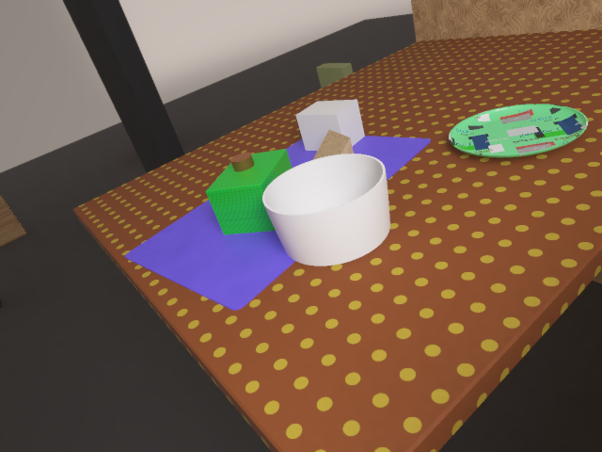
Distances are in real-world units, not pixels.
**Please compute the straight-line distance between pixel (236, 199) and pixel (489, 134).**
13.8 inches

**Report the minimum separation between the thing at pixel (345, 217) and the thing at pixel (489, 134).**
5.5 inches

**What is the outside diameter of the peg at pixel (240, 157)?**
1.1 inches

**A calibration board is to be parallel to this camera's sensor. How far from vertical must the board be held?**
29 deg

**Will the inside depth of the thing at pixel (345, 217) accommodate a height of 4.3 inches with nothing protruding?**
no

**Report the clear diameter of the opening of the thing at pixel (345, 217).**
5.0 inches

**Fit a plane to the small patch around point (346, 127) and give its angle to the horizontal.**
90 deg

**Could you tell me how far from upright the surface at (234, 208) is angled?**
0 deg

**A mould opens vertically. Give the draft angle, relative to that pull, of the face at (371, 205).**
4 deg

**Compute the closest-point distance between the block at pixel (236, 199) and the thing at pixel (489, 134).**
8.3 inches

